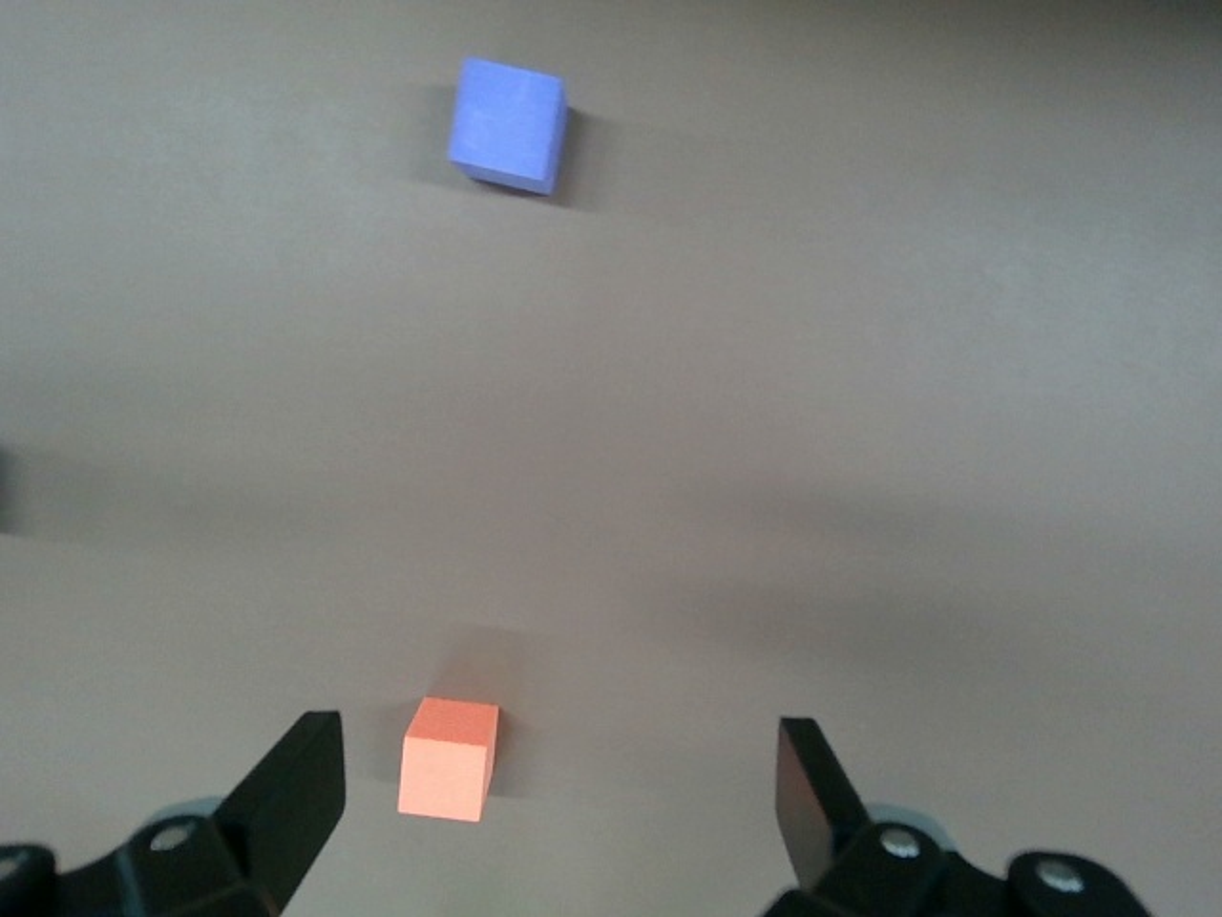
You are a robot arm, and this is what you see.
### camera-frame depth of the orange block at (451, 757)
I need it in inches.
20.9 in

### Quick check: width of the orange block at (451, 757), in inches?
2.6 in

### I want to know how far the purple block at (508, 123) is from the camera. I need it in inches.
17.4 in

